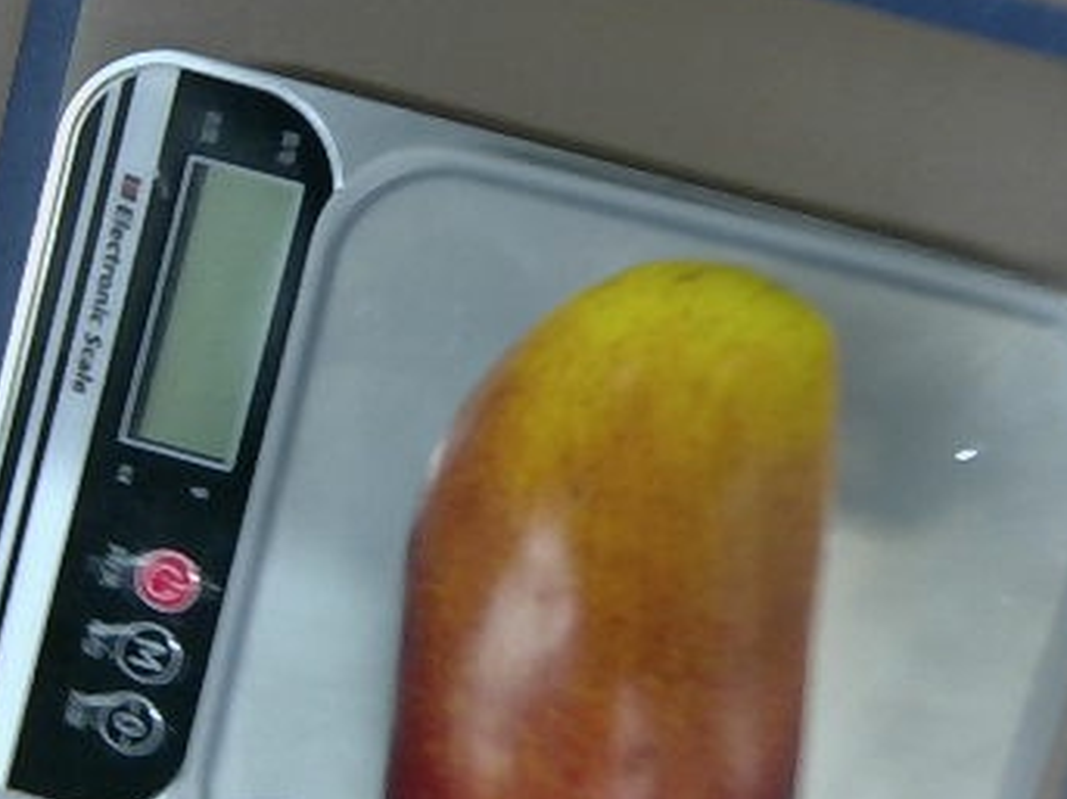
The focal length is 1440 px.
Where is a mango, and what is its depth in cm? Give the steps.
Pixel: (620, 520)
Endpoints: (401, 629), (803, 678)
Span in pixels = sqrt((803 - 401)**2 + (678 - 629)**2) = 405 px
Real span ~ 5.8 cm
Distance from the camera = focal length * real span / span in pixels = 1440 * 5.8 / 405 = 20.6 cm
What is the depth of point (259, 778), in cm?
26.1
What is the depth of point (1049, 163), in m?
0.278
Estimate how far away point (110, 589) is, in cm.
26.6
